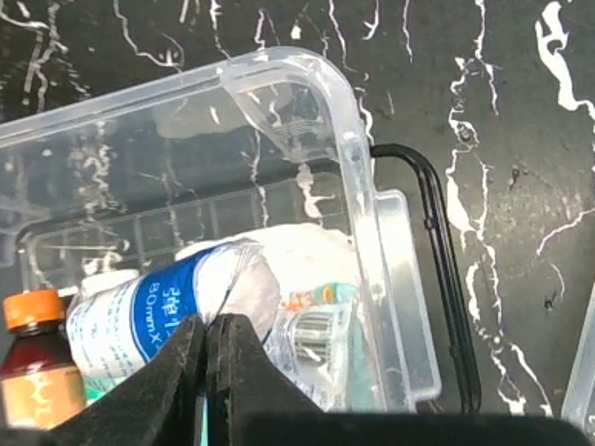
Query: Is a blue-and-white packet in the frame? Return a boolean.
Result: True
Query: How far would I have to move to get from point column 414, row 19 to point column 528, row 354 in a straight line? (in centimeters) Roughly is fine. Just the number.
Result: 17
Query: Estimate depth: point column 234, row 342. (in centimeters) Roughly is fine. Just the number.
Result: 12
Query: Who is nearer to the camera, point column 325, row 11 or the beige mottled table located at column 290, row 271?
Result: Not in the image.
